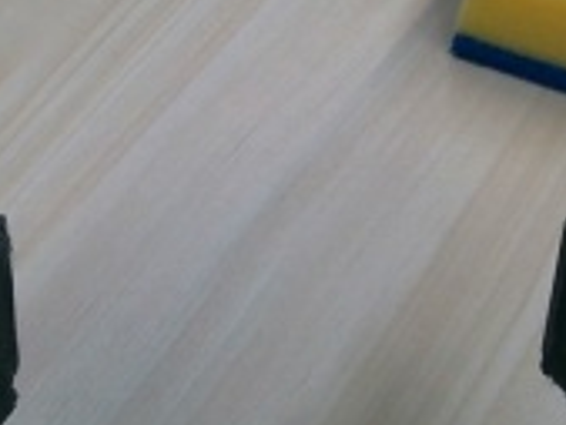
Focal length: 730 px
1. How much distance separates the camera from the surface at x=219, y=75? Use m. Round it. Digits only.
0.21
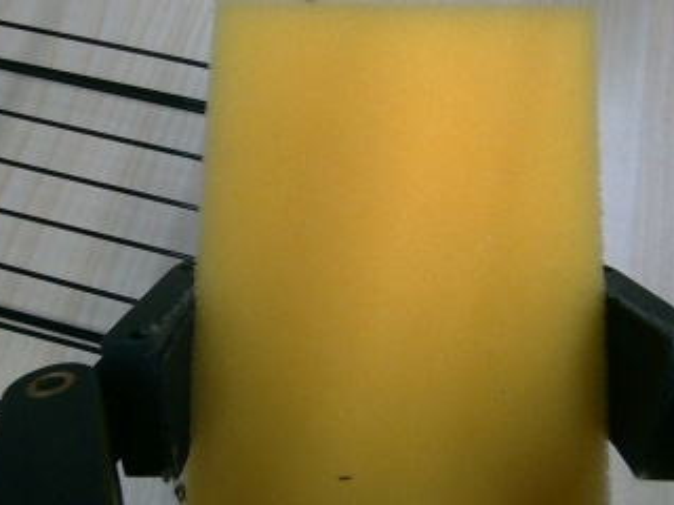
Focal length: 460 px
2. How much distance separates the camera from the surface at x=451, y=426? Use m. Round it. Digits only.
0.07
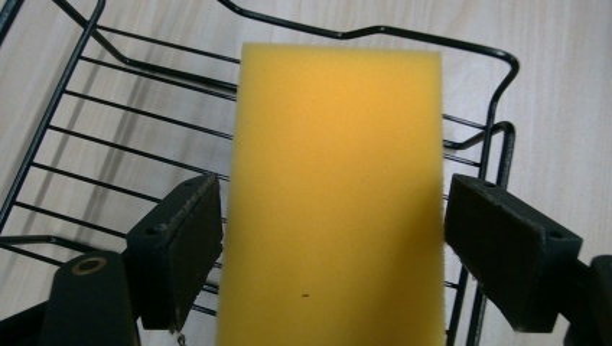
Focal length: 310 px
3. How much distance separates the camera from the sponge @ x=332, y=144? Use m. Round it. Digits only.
0.10
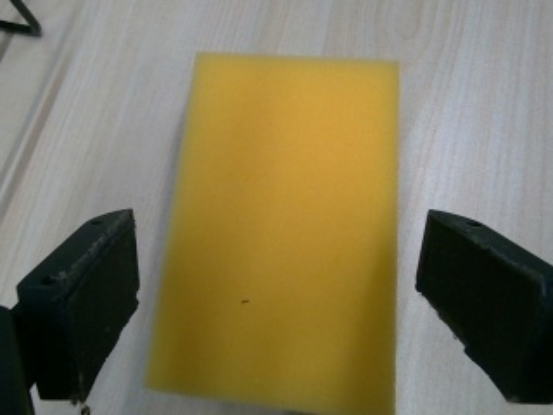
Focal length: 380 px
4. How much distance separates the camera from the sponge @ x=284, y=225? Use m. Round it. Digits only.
0.11
